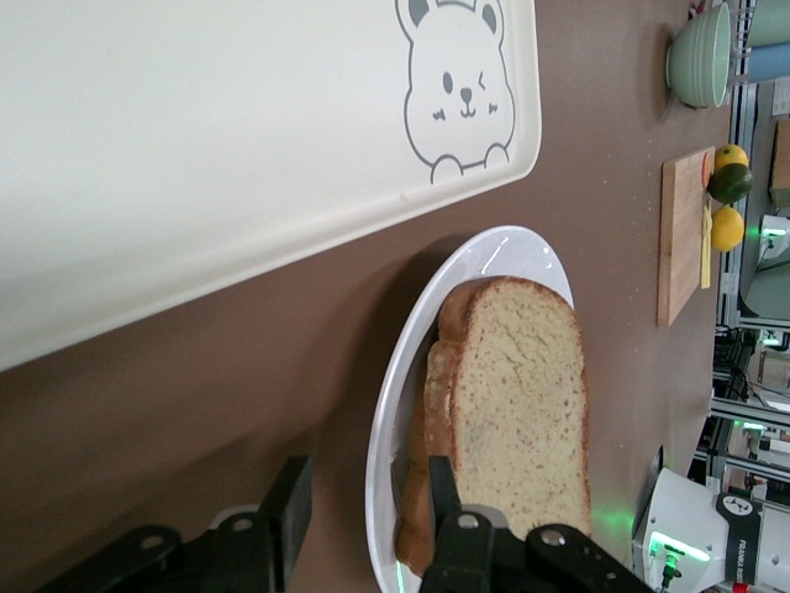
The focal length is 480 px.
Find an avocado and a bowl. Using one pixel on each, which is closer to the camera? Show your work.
Avocado: pixel (731, 182), depth ≈ 81.8 cm
Bowl: pixel (698, 56), depth ≈ 58.3 cm
Depths: 58.3 < 81.8
Closer to the camera: bowl
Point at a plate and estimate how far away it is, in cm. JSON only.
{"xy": [503, 250], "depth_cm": 26.5}
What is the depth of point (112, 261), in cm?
13.7
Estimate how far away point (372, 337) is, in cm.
22.5
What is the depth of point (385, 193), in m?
0.224
